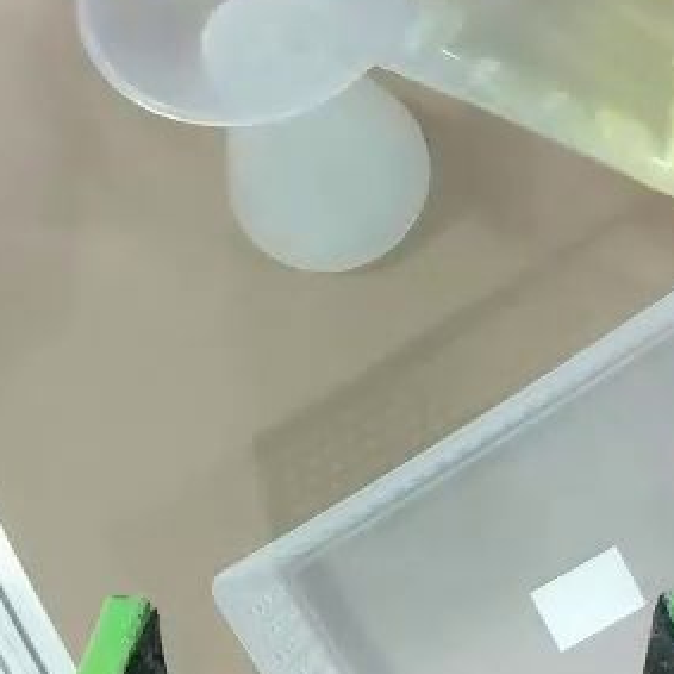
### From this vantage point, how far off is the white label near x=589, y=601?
Roughly 0.426 meters from the viewpoint.

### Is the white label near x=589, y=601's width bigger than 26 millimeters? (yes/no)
yes

